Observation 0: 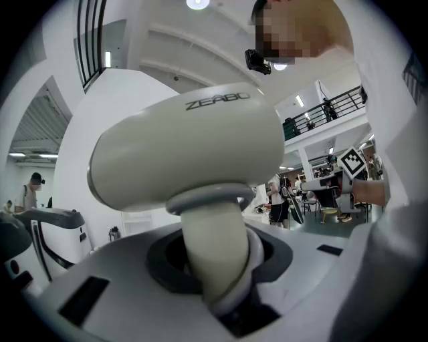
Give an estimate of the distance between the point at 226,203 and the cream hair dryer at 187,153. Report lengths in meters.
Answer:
0.042 meters
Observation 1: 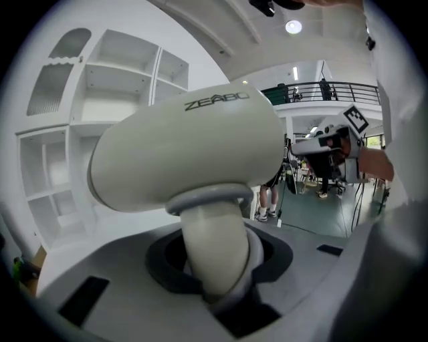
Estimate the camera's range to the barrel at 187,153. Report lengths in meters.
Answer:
0.054 meters
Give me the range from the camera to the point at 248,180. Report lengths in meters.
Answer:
0.070 meters
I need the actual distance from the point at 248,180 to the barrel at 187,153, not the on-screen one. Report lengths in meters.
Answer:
0.045 meters
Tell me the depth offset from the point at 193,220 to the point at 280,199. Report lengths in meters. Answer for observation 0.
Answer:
1.349 meters
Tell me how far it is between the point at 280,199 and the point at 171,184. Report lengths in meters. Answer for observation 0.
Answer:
1.791 meters
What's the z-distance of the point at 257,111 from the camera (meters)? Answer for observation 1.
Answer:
0.055 meters
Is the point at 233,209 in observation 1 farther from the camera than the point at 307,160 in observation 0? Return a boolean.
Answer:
false
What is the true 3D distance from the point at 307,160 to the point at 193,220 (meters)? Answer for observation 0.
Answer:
4.331 meters
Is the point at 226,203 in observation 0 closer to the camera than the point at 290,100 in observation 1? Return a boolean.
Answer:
true
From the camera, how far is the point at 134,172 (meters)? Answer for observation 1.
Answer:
0.054 meters
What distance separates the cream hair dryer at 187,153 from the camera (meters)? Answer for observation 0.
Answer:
0.054 meters
